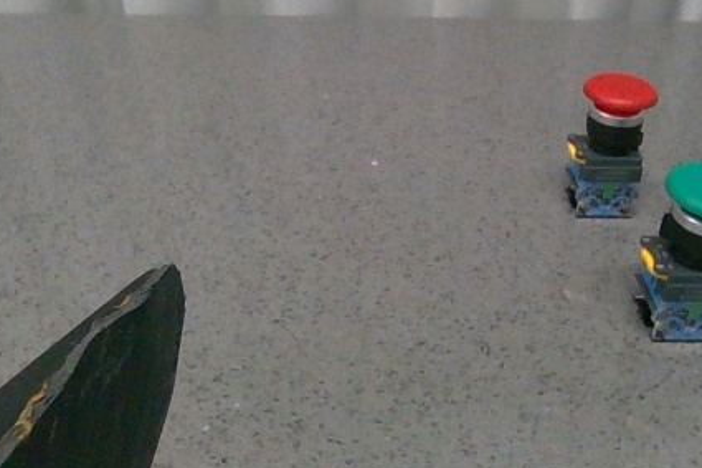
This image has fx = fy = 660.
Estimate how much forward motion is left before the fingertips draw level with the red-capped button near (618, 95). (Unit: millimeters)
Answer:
approx. 230 mm
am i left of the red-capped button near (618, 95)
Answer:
yes
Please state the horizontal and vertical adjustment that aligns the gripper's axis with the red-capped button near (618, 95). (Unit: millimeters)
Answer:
right: 113 mm; down: 80 mm
